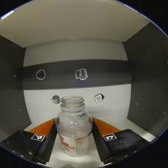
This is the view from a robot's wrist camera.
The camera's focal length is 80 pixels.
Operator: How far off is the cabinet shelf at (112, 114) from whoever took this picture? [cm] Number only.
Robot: 29.2
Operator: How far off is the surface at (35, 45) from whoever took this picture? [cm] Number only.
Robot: 23.8
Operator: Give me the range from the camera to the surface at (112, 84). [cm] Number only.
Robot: 28.3
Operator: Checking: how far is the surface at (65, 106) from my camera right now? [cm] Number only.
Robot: 10.4
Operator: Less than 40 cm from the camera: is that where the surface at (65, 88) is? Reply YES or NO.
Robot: YES
